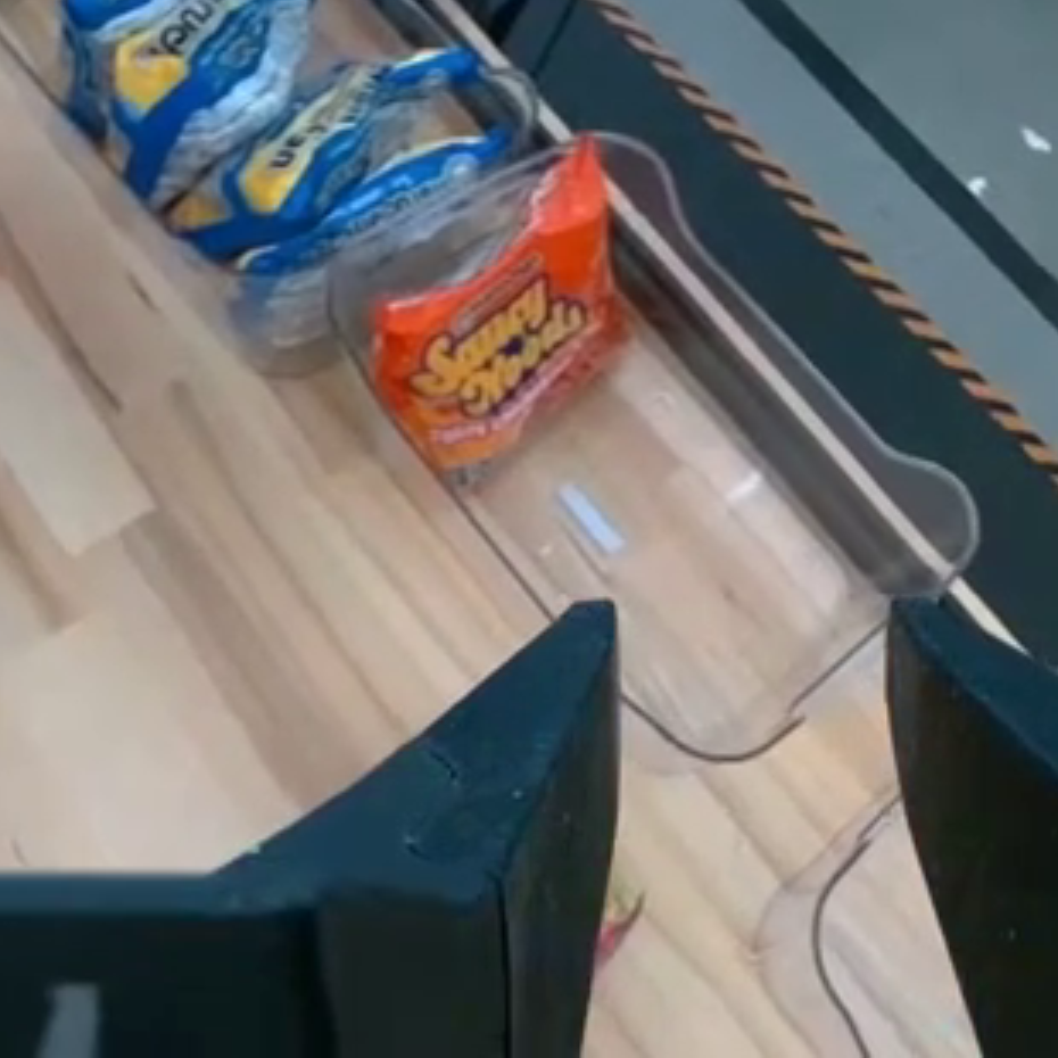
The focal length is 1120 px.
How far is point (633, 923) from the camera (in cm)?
46.7
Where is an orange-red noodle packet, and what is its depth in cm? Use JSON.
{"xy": [489, 342], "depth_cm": 46.6}
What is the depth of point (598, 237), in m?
0.483
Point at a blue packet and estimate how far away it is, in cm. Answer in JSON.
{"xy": [284, 175], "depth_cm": 47.2}
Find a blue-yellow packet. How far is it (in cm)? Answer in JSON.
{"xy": [203, 80], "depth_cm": 49.6}
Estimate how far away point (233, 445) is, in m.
0.517
